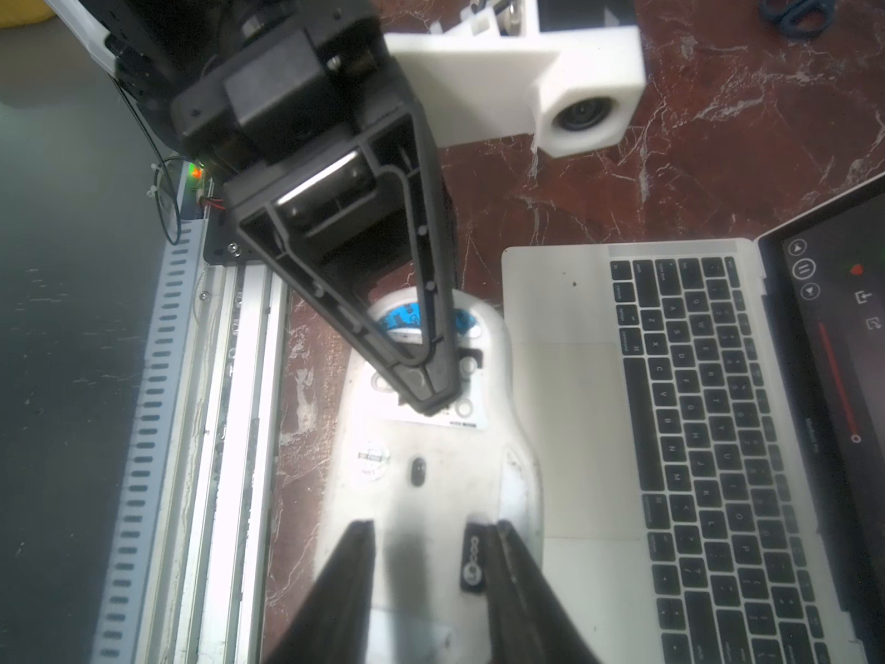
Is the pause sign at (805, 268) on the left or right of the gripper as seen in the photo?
right
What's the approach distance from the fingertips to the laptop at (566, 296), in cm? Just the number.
23.9
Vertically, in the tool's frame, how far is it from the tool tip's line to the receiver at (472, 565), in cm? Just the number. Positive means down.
0.9
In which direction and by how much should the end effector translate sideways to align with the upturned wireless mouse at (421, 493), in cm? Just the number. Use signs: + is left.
0.2
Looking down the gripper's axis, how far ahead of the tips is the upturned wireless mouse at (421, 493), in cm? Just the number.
1.3
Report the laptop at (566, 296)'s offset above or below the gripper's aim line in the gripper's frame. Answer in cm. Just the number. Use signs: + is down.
3.7
